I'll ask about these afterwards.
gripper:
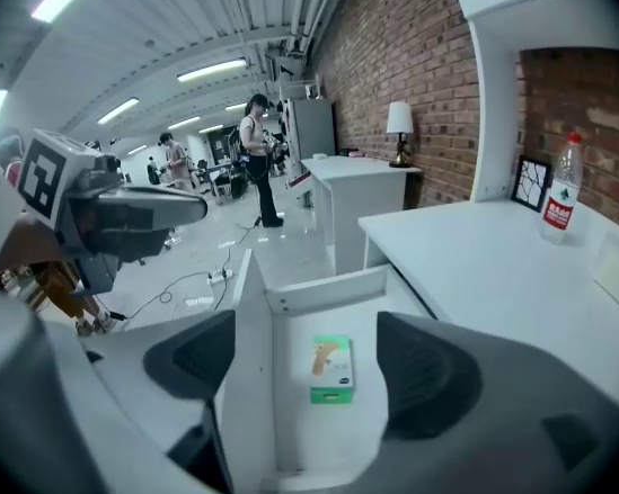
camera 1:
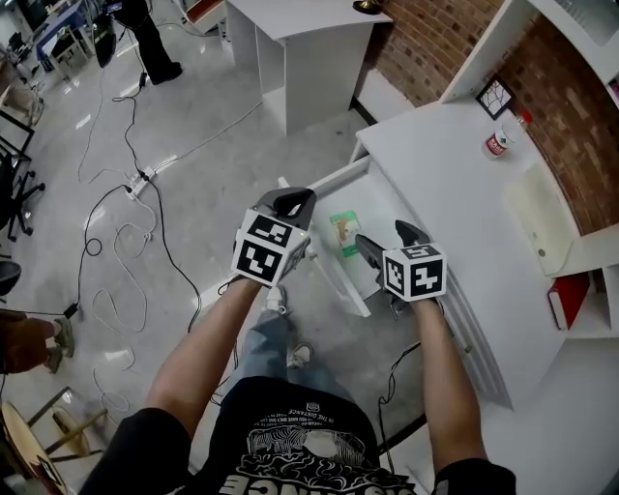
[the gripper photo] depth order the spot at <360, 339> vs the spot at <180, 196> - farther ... The spot at <360, 339>.
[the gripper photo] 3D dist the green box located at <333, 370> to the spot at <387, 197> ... 0.93 metres.
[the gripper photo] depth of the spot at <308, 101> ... 1.70 metres.
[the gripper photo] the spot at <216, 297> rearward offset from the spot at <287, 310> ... 0.83 metres.
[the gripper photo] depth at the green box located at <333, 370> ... 0.28 metres.
